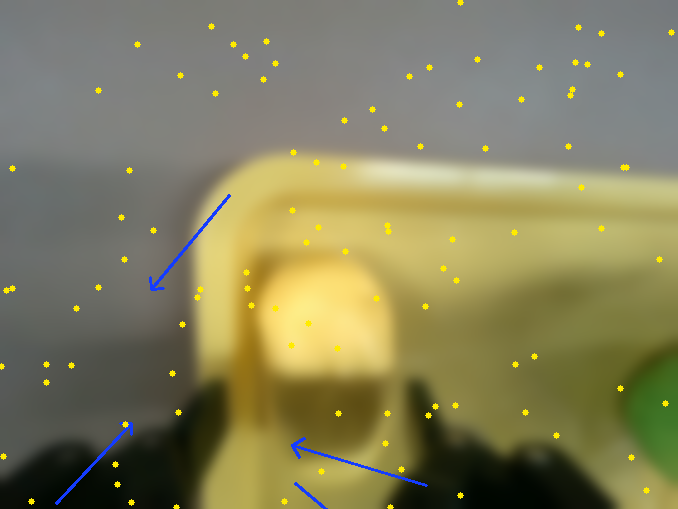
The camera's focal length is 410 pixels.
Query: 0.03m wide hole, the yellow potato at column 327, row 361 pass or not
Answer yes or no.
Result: No.
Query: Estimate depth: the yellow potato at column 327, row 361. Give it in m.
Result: 0.147m.
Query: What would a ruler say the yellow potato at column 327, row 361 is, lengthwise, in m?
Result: 0.090m.
